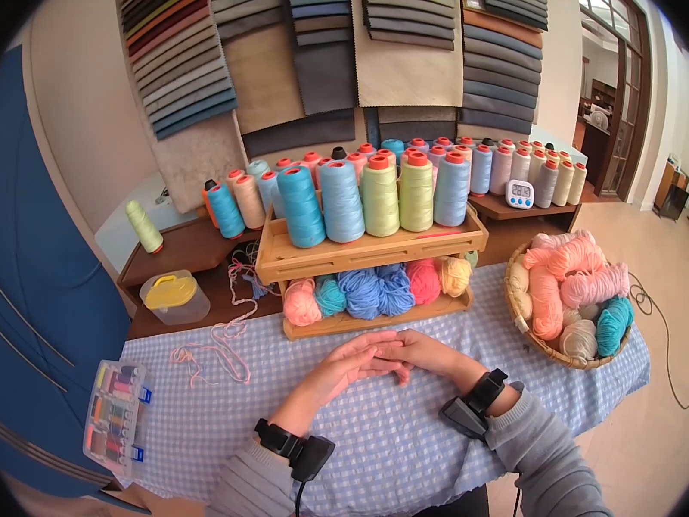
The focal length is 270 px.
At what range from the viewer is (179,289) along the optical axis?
1.437 ft

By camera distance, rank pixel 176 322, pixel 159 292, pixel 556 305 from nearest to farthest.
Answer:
pixel 556 305 → pixel 159 292 → pixel 176 322

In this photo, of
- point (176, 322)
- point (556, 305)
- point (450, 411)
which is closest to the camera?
point (450, 411)

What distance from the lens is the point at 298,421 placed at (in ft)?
0.957

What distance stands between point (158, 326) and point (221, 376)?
0.243 metres

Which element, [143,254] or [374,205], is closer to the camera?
[374,205]

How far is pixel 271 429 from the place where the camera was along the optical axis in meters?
0.276

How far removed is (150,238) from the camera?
0.486 meters

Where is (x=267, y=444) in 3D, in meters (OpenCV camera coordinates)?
(-0.098, 0.234, 0.263)

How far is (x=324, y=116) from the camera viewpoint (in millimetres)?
477

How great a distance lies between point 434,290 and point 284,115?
0.422m

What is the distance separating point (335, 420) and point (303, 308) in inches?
6.94

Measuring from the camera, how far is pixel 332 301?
408 millimetres

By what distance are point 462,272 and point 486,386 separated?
18.4cm

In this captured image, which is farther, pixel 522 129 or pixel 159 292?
pixel 522 129

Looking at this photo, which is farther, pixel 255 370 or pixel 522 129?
pixel 522 129

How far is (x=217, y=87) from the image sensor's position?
371 millimetres

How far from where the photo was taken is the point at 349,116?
1.590 feet

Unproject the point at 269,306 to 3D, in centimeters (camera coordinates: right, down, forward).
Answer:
(-14.5, 9.2, 49.2)

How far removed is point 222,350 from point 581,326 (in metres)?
0.611

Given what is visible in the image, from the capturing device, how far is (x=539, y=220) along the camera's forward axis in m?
0.581

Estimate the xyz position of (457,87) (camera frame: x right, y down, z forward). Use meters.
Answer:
(0.231, -0.353, 0.425)

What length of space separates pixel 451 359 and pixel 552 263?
24.1cm
